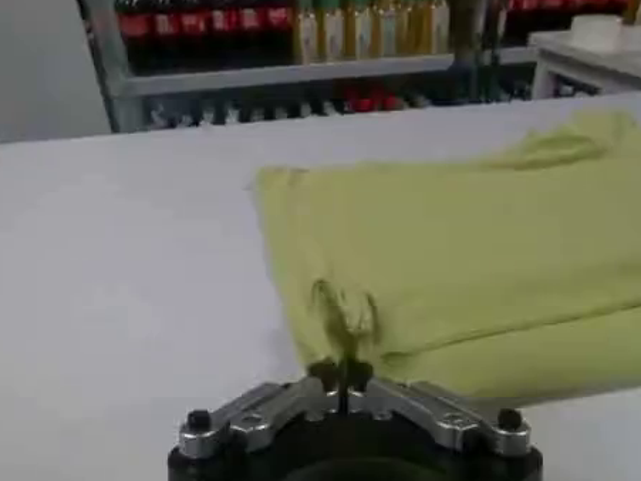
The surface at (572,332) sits 25.1 cm from the camera.
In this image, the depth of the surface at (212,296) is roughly 29.8 cm.
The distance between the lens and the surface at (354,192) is 40.2 cm.
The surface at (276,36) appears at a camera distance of 124.6 cm.
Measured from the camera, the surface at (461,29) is 127.0 cm away.
